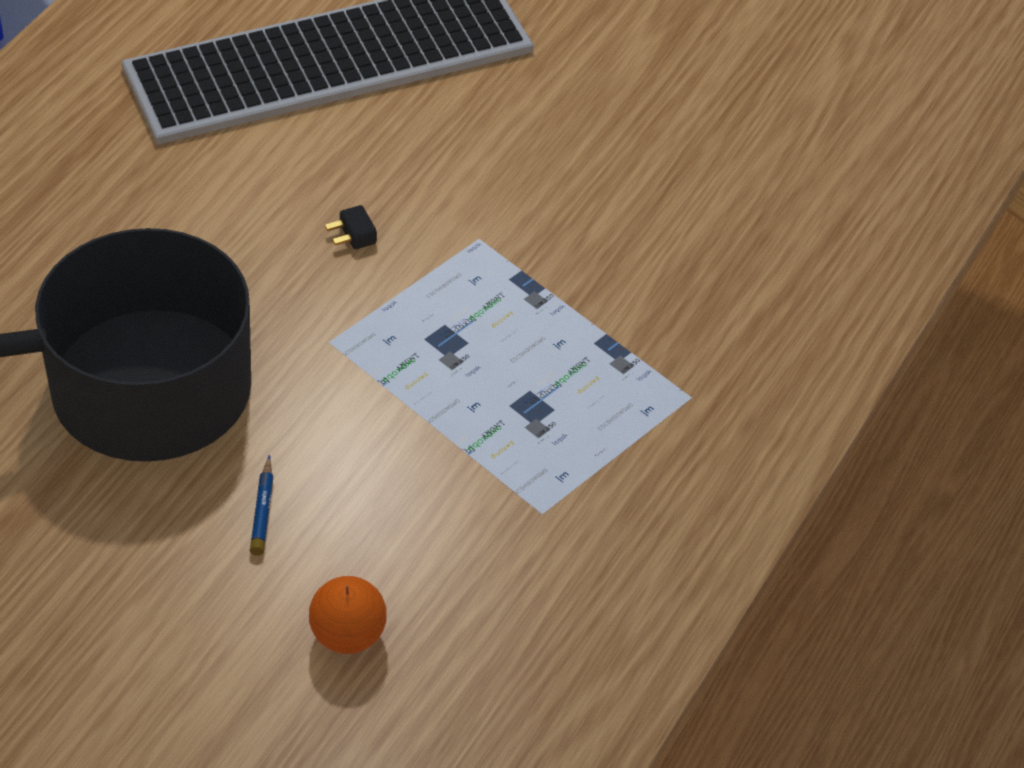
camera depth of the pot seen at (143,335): 2.4 m
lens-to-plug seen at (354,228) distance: 2.5 m
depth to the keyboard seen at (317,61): 2.7 m
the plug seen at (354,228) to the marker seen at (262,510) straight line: 0.4 m
